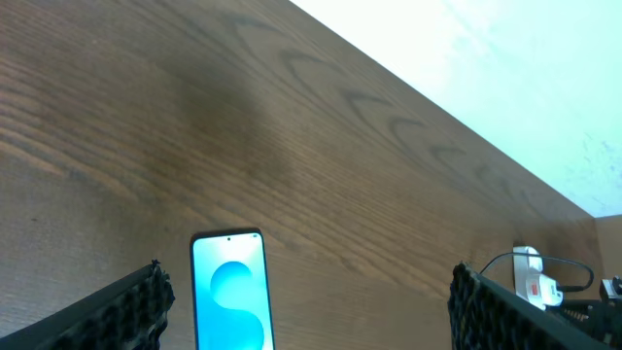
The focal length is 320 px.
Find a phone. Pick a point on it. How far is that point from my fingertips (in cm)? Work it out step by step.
Where the fingertips would meet: at (310, 287), depth ≈ 9.5 cm
Phone: at (227, 252), depth ≈ 32.0 cm
Forward = object depth − fingertip depth = 32.0 − 9.5 = 22.5 cm
Right of the fingertips ≈ -8.6 cm
Down from the fingertips ≈ 4.4 cm
Total distance = √(forward² + right² + down²) = √(22.5² + (-8.6)² + 4.4²) = 24.5 cm
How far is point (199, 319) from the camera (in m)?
0.293
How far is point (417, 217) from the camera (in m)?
0.496
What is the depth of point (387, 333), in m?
0.409
